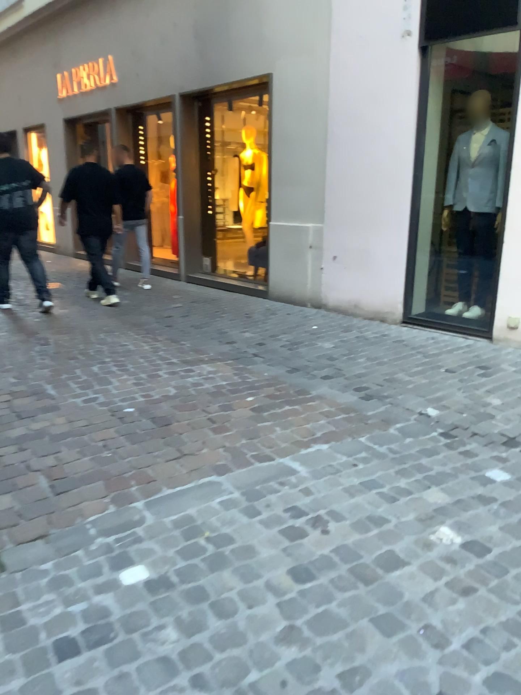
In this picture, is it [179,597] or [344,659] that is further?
[179,597]

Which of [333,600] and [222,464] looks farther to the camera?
[222,464]

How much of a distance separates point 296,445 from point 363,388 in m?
0.99

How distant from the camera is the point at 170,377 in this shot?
12.3 ft

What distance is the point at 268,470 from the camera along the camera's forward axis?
2529mm

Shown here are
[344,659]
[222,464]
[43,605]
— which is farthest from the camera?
[222,464]

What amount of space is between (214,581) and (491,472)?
139 cm

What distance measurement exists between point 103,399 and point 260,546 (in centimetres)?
168

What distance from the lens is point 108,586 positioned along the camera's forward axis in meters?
1.79

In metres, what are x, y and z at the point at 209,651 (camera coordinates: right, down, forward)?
(-0.13, 0.83, 1.53)

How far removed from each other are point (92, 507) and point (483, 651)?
4.73ft

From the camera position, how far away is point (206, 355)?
4.29 meters

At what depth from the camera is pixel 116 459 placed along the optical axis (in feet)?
8.61

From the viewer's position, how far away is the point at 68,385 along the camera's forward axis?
142 inches

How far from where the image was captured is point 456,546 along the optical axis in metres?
2.01

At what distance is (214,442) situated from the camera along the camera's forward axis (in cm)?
280

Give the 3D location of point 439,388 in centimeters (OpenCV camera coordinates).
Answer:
(114, 31, 364)

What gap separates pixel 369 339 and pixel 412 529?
9.19 feet

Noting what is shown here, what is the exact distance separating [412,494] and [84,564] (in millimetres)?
1293

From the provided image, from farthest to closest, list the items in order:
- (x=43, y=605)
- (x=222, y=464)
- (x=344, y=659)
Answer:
(x=222, y=464), (x=43, y=605), (x=344, y=659)

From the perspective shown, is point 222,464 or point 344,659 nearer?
point 344,659

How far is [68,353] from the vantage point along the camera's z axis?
434 centimetres

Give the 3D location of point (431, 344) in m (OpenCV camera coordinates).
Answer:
(1.39, 0.04, 4.64)
